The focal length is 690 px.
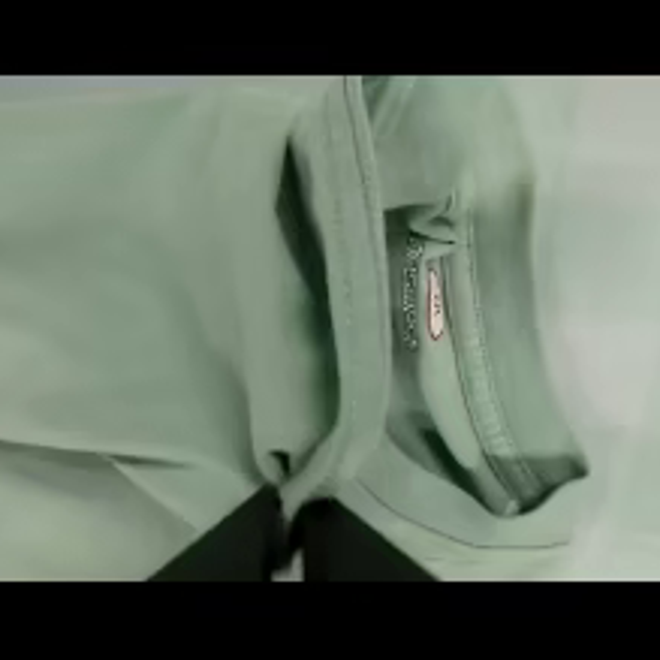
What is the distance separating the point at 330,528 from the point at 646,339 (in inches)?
5.68

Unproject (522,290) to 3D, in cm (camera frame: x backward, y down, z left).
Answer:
(-23.9, -1.3, -6.5)

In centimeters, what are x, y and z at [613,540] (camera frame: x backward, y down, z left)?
(-27.1, 8.1, -10.9)

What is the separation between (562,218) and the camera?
0.23m

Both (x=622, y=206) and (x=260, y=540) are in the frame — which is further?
(x=622, y=206)

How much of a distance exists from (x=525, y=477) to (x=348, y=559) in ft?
0.44

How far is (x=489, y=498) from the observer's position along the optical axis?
25.5 centimetres

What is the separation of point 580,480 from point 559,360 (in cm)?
4.9

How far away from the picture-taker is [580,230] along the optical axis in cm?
23.3

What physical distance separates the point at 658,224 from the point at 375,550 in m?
0.15

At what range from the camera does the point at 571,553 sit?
0.27m

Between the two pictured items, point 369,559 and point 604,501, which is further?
point 604,501

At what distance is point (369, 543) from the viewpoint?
148 mm

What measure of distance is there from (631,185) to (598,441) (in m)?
0.09

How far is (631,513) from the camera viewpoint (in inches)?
10.51

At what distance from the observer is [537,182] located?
0.750ft

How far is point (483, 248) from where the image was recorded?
23.4cm

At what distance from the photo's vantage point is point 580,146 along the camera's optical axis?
22.5 cm

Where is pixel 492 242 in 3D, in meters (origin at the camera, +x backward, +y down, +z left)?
(-0.234, -0.029, -0.053)

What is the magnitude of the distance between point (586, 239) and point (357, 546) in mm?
140

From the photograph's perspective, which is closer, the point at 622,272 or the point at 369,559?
the point at 369,559
